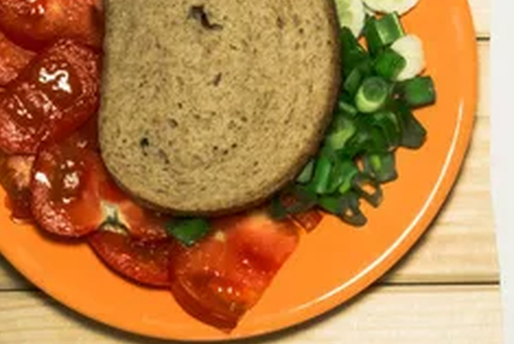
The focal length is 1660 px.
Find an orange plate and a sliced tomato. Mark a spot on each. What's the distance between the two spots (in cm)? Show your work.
Orange plate: pixel (320, 248), depth ≈ 61.4 cm
Sliced tomato: pixel (230, 266), depth ≈ 59.9 cm
Gap across the image ≈ 3.1 cm
Depth gap = 61.4 - 59.9 = 1.5 cm
Distance = √(gap across the image² + depth gap²) = √(3.1² + 1.5²) = 3.4 cm
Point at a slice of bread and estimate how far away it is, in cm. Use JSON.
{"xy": [213, 60], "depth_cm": 59.3}
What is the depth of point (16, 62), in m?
0.605
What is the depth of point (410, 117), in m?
0.617
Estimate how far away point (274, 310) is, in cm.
60.5
